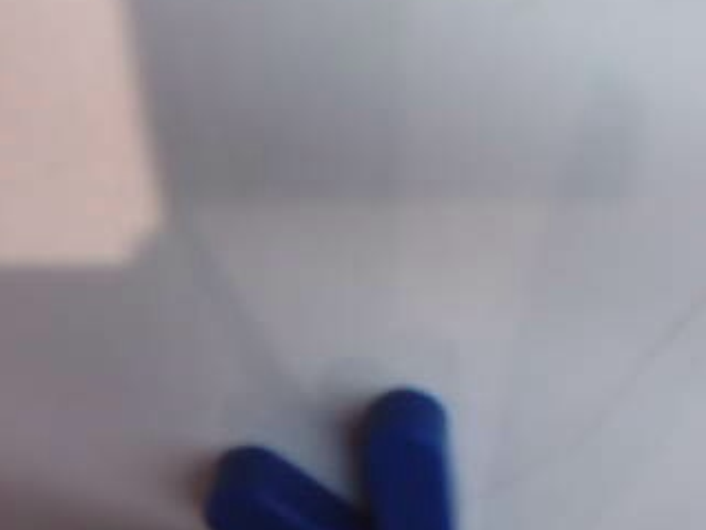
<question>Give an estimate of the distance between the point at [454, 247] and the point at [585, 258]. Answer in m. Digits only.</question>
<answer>0.011</answer>
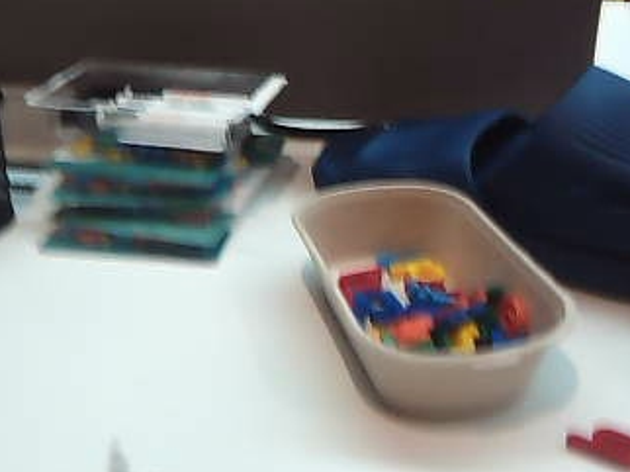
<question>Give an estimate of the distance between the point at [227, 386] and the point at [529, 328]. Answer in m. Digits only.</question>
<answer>0.161</answer>
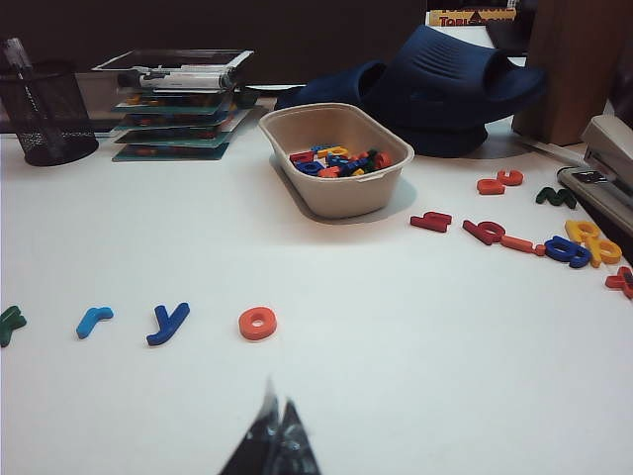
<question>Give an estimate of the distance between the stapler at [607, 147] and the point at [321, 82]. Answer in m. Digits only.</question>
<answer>0.323</answer>
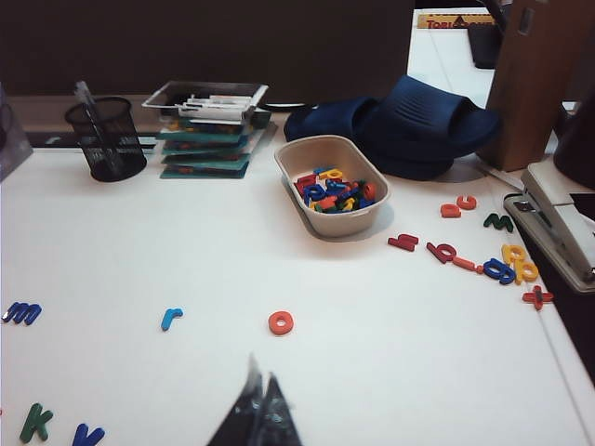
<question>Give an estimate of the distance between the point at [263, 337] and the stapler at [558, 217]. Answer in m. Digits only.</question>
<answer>0.331</answer>
